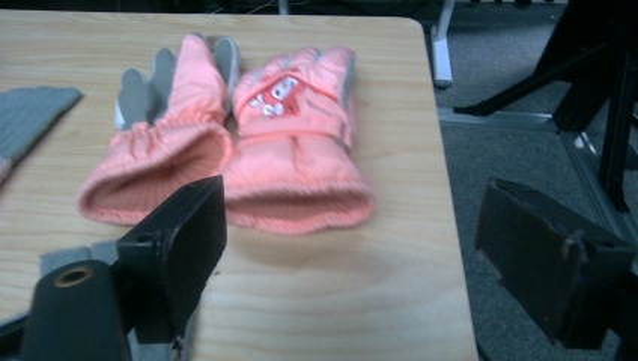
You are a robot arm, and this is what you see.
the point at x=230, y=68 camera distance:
12.0 in
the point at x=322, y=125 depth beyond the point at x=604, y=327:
5.7 in
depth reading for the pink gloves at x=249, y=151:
7.8 in
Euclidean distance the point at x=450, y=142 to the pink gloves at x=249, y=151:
41.5 in
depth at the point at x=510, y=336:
28.6 in
